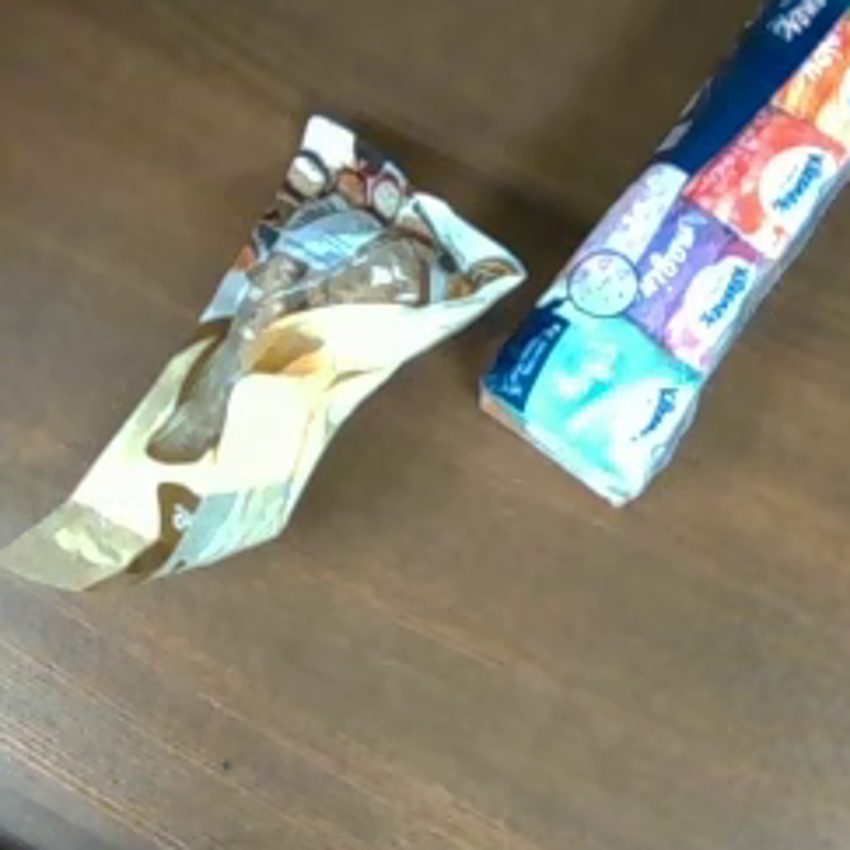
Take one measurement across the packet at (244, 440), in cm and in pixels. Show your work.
Actual size ≈ 17.7 cm
Endpoints: (148, 575), (420, 193)
Size in the image = √((420 − 148)² + (575 − 193)²) = 469 px
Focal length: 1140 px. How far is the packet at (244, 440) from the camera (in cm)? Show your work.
Distance = focal length × actual size / size in the image = 1140 × 17.7 / 469 = 43.0 cm
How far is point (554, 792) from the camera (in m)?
0.447
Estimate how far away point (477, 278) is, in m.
0.428
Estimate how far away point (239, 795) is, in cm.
44.2
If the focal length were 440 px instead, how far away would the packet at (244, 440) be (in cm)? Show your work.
Distance = focal length × actual size / size in the image = 440 × 17.7 / 469 = 16.6 cm
